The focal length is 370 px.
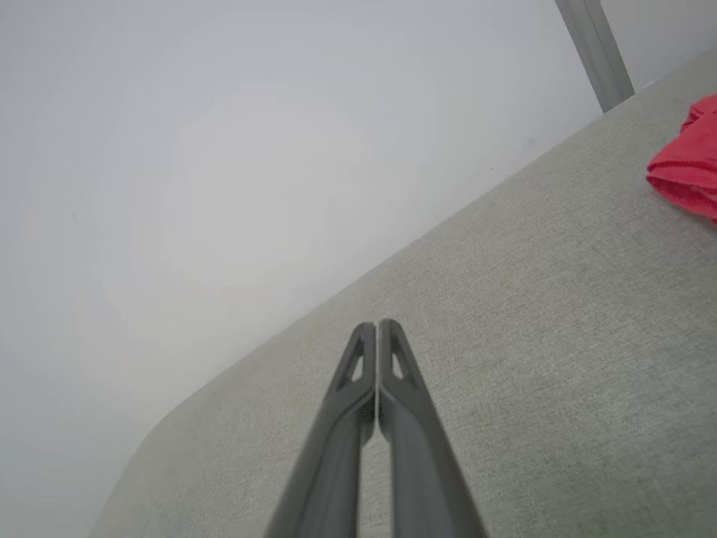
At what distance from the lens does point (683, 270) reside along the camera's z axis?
17.9 cm

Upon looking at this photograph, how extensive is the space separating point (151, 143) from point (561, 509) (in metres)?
0.56

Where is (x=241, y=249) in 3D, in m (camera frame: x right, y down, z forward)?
(-0.173, -0.029, 0.552)

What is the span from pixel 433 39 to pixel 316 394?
0.44 metres

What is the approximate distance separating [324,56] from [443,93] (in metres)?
0.16

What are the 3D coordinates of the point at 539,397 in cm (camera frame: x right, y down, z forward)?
(9.7, 6.9, 19.2)

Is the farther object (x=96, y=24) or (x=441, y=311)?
(x=96, y=24)

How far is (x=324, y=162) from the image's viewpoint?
1.658ft

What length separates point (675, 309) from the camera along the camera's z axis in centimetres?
17.1

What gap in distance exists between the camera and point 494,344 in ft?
0.77

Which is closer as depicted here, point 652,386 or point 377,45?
point 652,386

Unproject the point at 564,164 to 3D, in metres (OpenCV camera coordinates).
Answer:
(0.188, -0.095, 0.327)

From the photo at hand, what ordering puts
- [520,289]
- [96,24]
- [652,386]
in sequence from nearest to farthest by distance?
1. [652,386]
2. [520,289]
3. [96,24]

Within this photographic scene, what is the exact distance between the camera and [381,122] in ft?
1.60

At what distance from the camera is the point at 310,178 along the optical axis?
0.51 meters

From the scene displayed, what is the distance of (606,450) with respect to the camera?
15.6 cm

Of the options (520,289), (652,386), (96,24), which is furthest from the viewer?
(96,24)

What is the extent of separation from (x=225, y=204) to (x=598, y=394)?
1.603 ft

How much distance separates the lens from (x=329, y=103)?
476 millimetres

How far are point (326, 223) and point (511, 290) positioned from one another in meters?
0.33

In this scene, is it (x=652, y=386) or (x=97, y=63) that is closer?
(x=652, y=386)

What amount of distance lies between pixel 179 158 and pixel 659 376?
54.3 cm

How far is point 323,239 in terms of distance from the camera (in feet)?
1.81
